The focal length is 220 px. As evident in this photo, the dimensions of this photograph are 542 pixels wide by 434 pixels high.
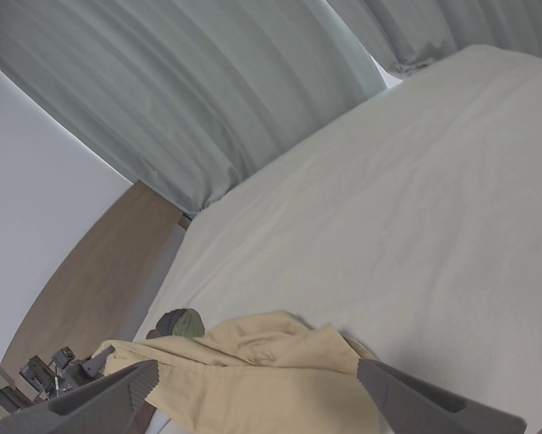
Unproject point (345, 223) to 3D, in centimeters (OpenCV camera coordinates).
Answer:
(16.3, 1.2, 46.1)

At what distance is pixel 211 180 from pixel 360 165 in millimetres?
981

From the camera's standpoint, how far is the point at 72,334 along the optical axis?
0.61 metres

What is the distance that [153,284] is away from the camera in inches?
41.48

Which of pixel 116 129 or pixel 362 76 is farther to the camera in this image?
pixel 116 129

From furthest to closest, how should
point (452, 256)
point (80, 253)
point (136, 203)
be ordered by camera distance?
point (136, 203)
point (80, 253)
point (452, 256)

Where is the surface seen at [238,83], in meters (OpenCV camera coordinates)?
(-0.150, -0.660, 0.989)

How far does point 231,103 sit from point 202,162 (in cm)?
39.1

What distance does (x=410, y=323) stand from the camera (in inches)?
9.20

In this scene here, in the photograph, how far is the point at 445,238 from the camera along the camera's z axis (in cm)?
28.2

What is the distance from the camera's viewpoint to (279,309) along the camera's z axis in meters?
0.41

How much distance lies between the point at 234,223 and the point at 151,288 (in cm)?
62.2

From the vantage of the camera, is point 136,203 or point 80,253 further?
point 136,203

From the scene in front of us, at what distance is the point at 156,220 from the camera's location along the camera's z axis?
4.176ft

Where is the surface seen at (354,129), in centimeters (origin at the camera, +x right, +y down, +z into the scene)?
(32.0, -34.2, 79.6)

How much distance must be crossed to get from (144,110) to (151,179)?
45.0 cm

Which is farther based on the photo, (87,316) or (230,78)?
(230,78)

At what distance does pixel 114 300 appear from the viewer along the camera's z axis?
836 mm

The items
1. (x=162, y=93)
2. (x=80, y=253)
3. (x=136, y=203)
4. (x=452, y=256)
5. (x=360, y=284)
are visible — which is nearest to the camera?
(x=452, y=256)

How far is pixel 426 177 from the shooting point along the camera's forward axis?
0.39 m

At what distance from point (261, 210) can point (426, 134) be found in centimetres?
58.2

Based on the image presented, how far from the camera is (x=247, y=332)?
0.31 metres

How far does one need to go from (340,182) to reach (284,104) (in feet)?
2.15
